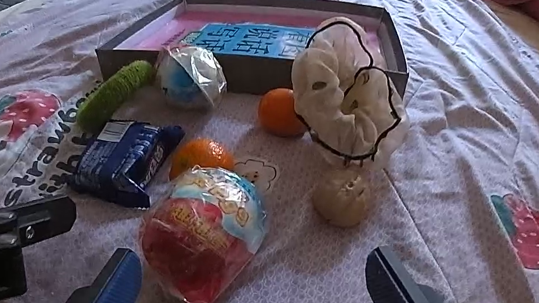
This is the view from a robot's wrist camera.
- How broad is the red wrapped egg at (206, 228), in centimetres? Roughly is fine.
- 5 cm
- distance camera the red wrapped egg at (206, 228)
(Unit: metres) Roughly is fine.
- 0.14 m
